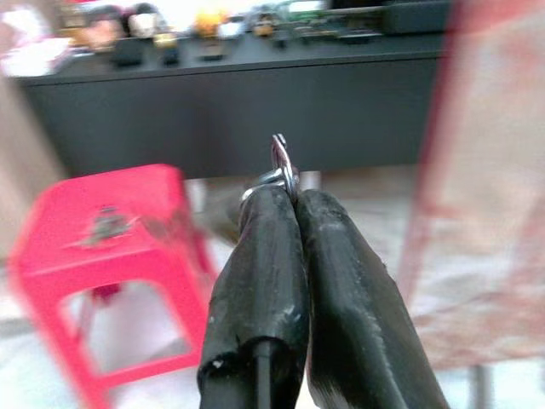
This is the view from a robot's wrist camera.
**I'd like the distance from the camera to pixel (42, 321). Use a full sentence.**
From the viewpoint of this photo, pixel (42, 321) is 0.572 meters away.

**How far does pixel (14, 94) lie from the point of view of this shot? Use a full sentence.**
In this image, the depth of pixel (14, 94) is roughly 0.849 meters.

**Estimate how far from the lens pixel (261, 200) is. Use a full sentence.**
Pixel (261, 200) sits 0.081 meters from the camera.

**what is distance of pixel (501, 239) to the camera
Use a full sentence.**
In this image, the depth of pixel (501, 239) is roughly 0.347 meters.

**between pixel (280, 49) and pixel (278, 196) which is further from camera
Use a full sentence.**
Of pixel (280, 49) and pixel (278, 196), the more distant from the viewpoint is pixel (280, 49).

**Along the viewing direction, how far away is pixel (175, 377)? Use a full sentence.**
As far as I can tell, pixel (175, 377) is 0.836 meters from the camera.

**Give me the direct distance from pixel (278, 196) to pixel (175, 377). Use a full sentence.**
The straight-line distance between pixel (278, 196) and pixel (175, 377) is 0.896 meters.

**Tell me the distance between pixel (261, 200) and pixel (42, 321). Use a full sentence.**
The 3D distance between pixel (261, 200) and pixel (42, 321) comes to 0.651 meters.

